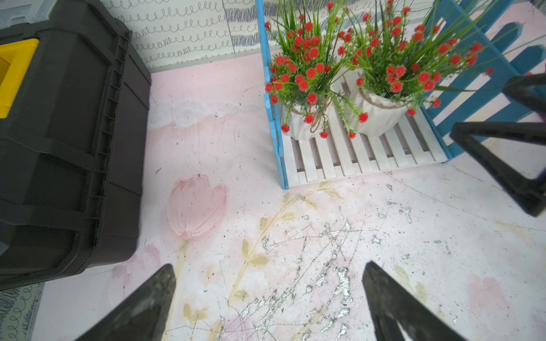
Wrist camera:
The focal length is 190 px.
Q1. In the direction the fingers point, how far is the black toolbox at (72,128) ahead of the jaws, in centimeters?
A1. 17.0

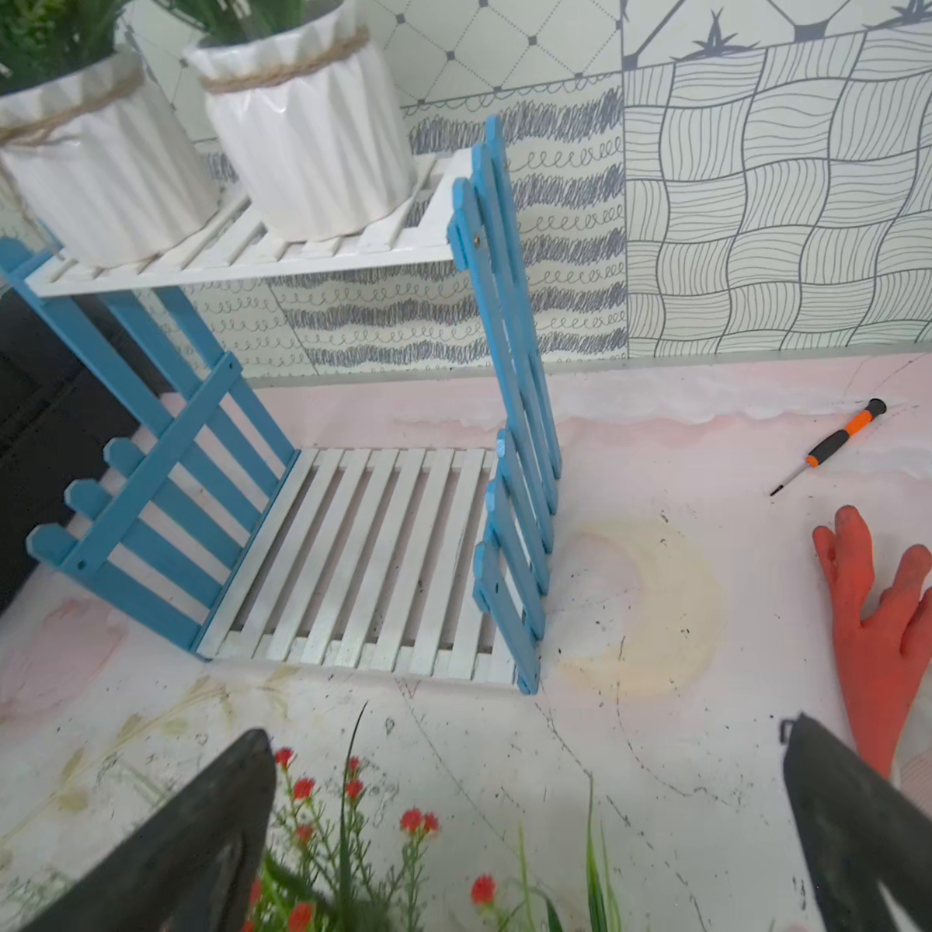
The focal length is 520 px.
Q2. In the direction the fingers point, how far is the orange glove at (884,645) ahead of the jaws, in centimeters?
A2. 19.1

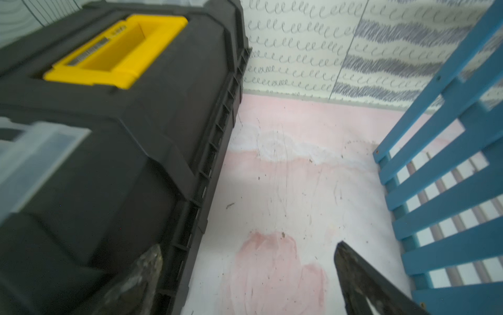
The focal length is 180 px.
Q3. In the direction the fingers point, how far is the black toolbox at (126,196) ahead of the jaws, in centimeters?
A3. 1.0

